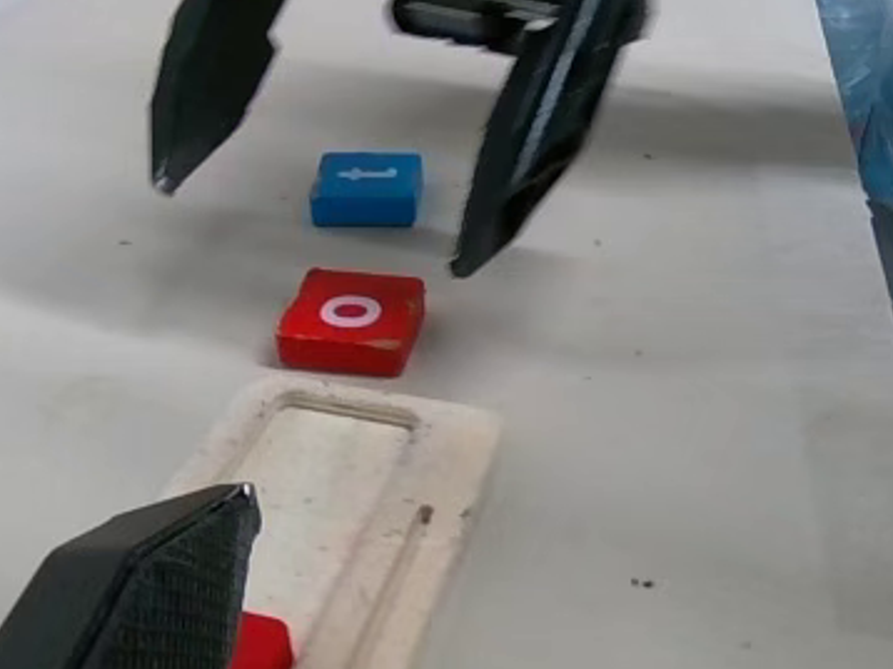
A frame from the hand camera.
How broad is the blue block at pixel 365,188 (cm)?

I'd estimate 3.0 centimeters.

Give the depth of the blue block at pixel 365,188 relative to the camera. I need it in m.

The camera is 0.281 meters from the blue block at pixel 365,188.

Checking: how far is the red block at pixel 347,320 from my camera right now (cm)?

23.3 centimeters.

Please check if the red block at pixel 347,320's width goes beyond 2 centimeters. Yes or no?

Yes.

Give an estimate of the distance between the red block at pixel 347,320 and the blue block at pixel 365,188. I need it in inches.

About 2.6 inches, straight-line.

